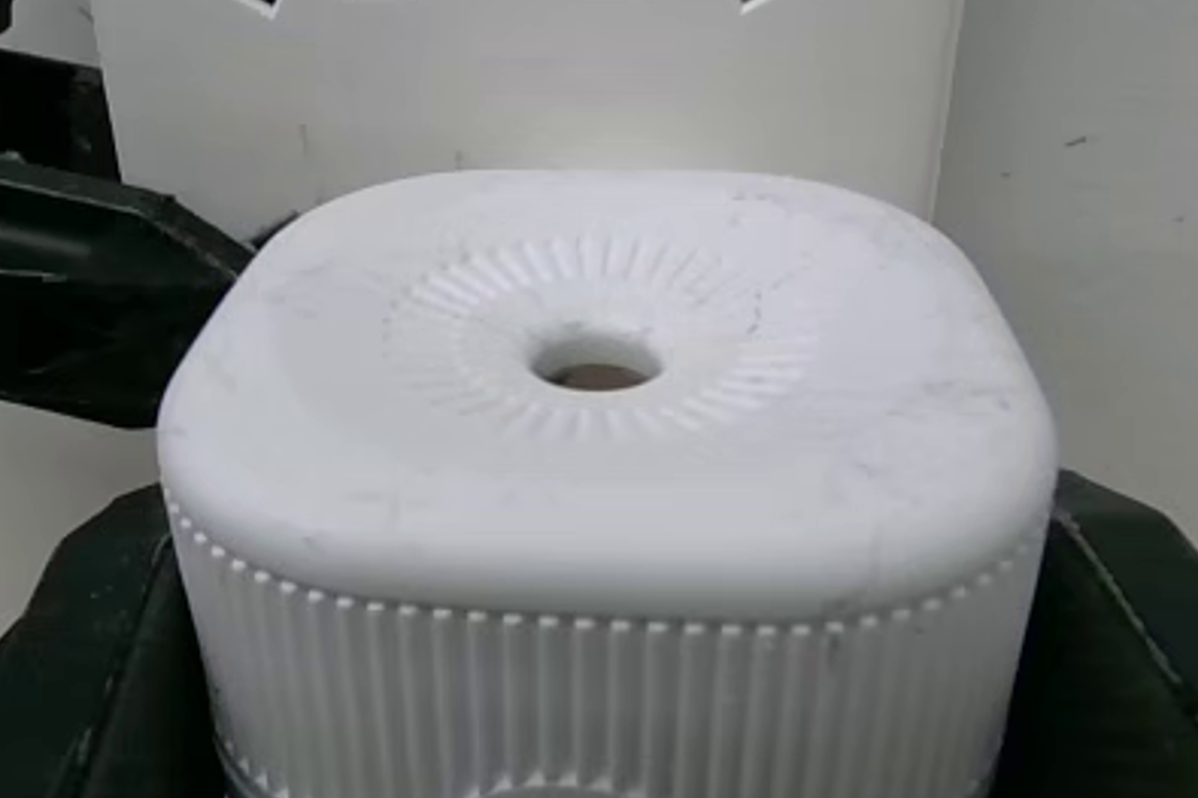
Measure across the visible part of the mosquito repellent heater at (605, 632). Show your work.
True size ~ 4.9 cm
Edge pixels: (198, 632), (1023, 632)
Size in pixels = 1023 - 198 = 825 px
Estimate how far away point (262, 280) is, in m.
0.090
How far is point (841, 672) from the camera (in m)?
0.063
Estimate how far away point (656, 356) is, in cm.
8.4
